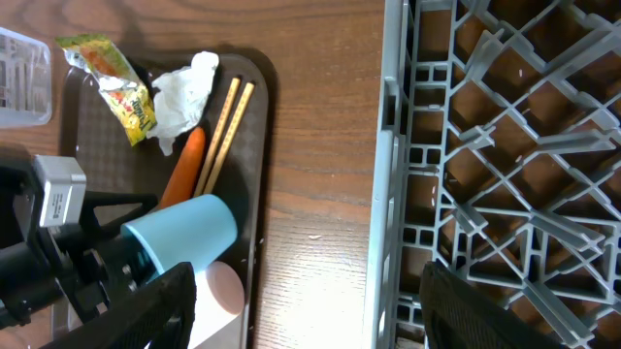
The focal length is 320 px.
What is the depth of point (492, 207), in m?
0.24
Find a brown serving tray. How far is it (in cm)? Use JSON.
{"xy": [123, 169], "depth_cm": 38.6}
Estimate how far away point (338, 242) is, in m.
0.30
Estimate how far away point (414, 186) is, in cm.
26.9
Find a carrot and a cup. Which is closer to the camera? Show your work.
Carrot: pixel (179, 188), depth ≈ 33.1 cm
Cup: pixel (186, 233), depth ≈ 26.5 cm
Compare the depths: 26.5 < 33.1
Closer to the camera: cup
